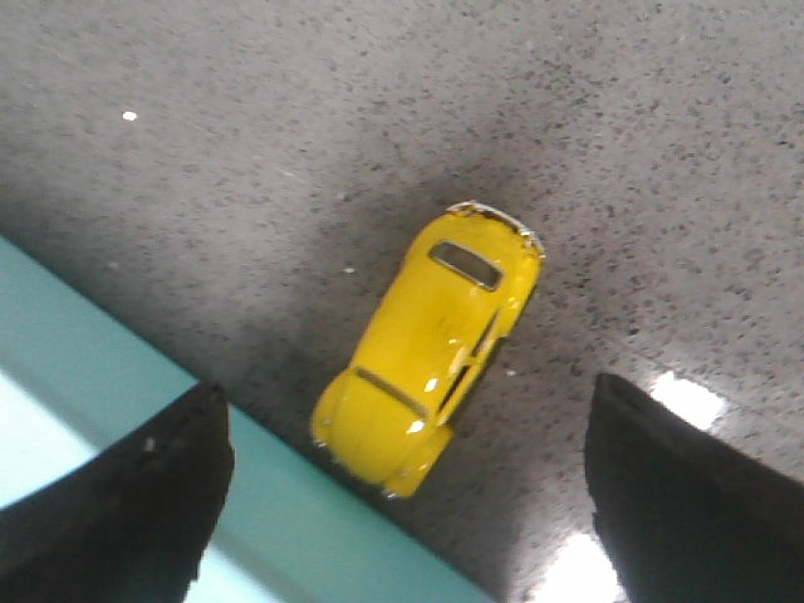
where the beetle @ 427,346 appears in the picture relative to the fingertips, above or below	above
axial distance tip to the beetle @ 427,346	0.079 m
